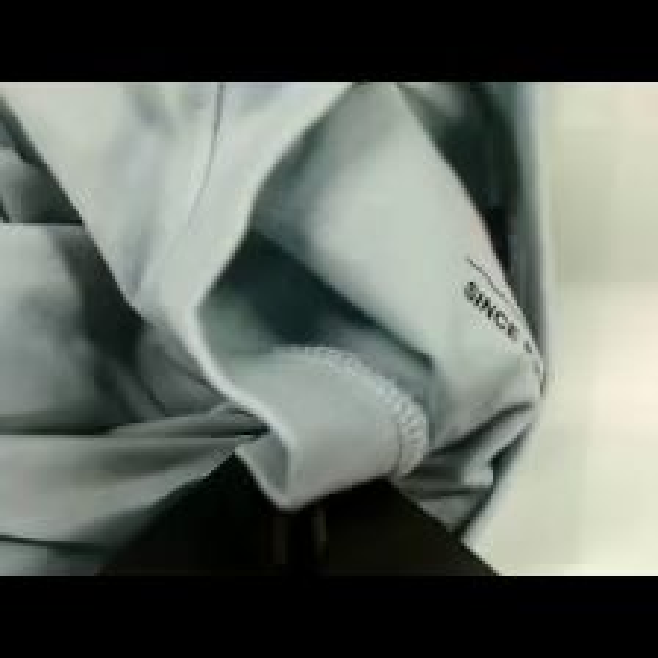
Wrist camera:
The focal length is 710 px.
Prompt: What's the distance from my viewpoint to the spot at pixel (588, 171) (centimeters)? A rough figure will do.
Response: 18 cm.

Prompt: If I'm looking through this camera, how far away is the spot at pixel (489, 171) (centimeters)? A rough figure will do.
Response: 16 cm.

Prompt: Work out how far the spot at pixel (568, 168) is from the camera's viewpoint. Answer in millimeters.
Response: 180 mm.

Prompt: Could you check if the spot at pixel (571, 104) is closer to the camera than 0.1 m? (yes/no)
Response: No.

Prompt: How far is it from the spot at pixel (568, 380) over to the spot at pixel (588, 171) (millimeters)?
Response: 55 mm.

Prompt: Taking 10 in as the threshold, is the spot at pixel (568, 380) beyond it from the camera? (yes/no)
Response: No.

